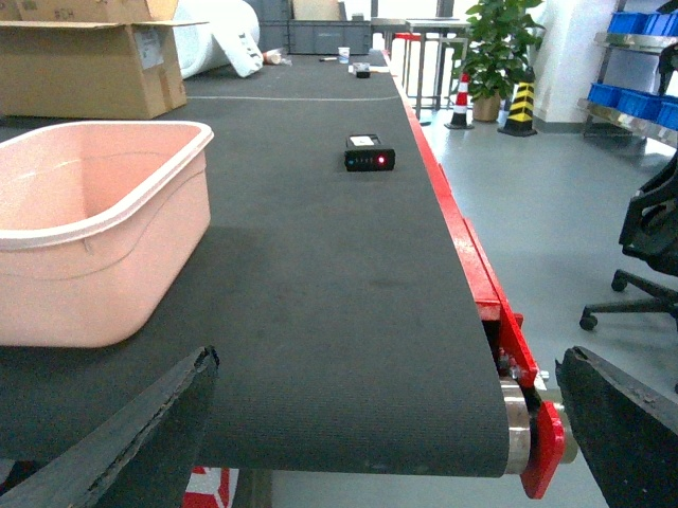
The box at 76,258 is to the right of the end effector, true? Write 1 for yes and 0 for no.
0
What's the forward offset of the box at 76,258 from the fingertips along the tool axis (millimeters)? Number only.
206
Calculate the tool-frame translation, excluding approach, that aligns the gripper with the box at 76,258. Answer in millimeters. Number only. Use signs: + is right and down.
-220, 90
